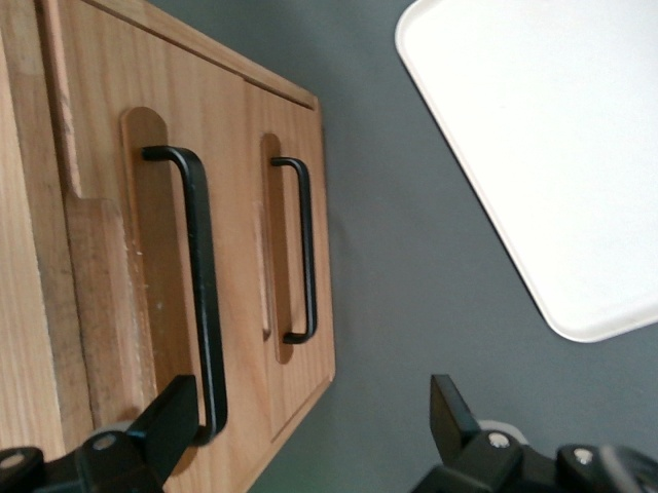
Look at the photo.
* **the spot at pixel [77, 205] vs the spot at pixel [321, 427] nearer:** The spot at pixel [77, 205]
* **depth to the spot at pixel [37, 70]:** 16.7 cm
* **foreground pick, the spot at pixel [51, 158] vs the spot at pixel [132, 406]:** The spot at pixel [51, 158]
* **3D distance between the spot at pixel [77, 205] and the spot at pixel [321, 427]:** 44.8 cm
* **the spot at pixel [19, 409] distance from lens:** 18.4 cm
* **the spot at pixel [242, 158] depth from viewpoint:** 30.1 cm
